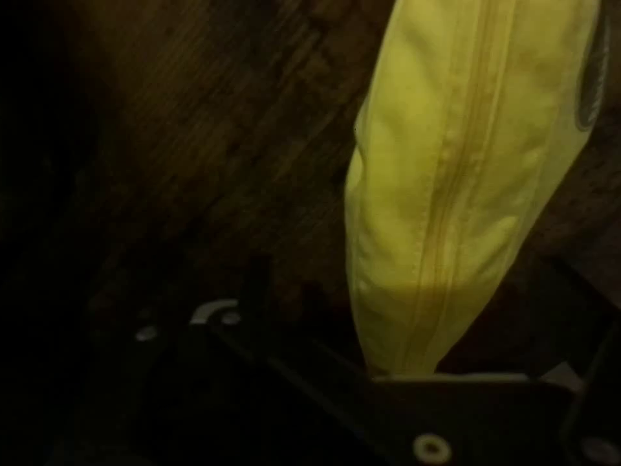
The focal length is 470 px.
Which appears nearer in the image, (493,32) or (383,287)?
(493,32)

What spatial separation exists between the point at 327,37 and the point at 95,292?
0.513 feet

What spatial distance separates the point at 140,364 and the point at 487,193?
0.367 ft

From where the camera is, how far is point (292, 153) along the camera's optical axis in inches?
7.80

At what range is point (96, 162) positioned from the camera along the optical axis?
0.20m

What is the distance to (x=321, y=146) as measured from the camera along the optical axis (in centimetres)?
19.7

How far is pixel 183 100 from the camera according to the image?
185 mm

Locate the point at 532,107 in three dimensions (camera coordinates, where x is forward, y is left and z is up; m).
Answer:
(0.136, -0.064, 0.036)

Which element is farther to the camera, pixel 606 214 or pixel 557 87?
pixel 606 214

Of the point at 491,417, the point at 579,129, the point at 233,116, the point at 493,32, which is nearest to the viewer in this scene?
the point at 491,417

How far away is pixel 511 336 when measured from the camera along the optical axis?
257 millimetres

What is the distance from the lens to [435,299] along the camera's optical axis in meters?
0.17

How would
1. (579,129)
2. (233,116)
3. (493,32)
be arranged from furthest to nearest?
(233,116), (579,129), (493,32)

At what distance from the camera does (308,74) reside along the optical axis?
18.3 cm

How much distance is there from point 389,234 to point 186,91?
0.10 meters

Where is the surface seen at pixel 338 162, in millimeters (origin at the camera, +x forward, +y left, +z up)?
(201, -12, 30)

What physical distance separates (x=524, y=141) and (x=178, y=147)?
12.9cm

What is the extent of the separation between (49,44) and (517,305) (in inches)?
9.43

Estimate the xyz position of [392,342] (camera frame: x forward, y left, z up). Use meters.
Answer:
(0.185, -0.032, -0.043)

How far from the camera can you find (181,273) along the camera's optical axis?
0.22 m

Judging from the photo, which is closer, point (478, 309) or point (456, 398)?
point (456, 398)

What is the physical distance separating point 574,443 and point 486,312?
18.4cm

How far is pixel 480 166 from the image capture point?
14.4cm
